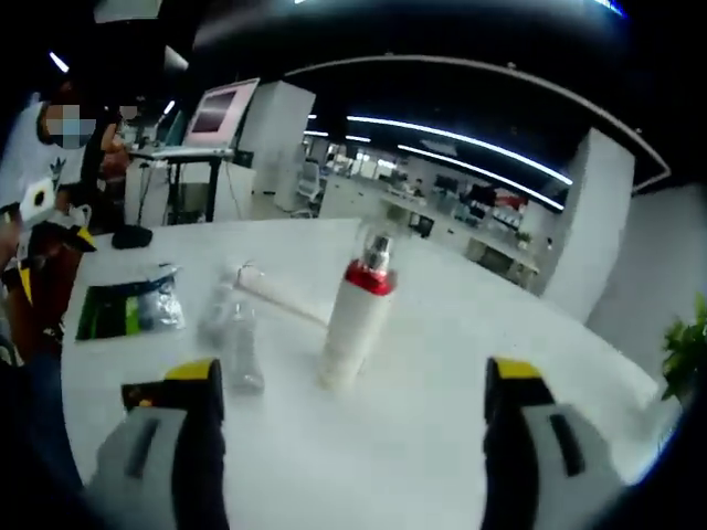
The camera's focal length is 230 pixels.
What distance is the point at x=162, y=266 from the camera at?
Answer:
11.2 in
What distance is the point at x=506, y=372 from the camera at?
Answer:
3.2 in
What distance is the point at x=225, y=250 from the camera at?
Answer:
16.1 in
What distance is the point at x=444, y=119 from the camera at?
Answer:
136.2 in
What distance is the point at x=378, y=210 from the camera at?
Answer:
108.1 in
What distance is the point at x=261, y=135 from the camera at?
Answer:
135.7 in
